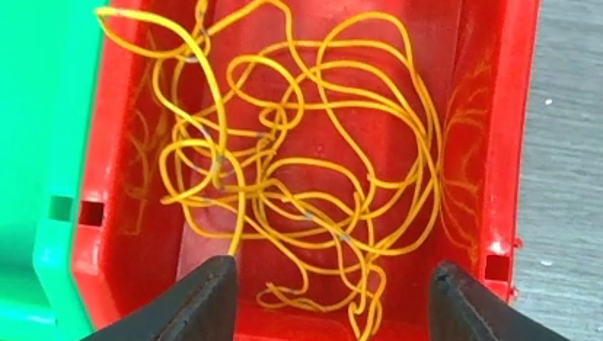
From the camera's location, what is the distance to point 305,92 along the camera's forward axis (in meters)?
0.252

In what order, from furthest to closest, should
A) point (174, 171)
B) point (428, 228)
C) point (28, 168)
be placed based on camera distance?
point (28, 168)
point (428, 228)
point (174, 171)

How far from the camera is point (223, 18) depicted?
249 mm

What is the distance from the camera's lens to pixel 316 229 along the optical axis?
0.800 ft

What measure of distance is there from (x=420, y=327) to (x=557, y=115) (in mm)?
100

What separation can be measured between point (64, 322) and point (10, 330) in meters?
0.023

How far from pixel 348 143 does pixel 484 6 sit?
0.242 feet

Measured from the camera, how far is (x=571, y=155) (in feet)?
0.805

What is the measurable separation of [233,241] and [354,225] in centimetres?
4.7

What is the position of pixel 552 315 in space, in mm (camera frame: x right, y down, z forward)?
(100, 58, 242)

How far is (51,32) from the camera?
0.262 m

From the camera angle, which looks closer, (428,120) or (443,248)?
(443,248)

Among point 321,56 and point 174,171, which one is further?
point 321,56

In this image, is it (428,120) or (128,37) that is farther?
(428,120)

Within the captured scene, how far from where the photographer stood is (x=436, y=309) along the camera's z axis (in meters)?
0.132

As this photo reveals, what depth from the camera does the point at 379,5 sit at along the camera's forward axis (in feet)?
0.827

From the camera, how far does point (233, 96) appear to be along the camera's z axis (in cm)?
25.2

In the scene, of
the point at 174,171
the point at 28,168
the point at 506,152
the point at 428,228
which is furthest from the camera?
the point at 28,168

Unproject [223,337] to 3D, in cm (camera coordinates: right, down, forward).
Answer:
(-1.6, 3.6, 13.4)

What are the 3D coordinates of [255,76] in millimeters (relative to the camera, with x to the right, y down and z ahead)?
(-18, -37, 253)

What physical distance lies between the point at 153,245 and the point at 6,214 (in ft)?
0.267

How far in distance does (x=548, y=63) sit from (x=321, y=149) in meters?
0.098

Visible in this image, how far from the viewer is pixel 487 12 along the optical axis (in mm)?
197
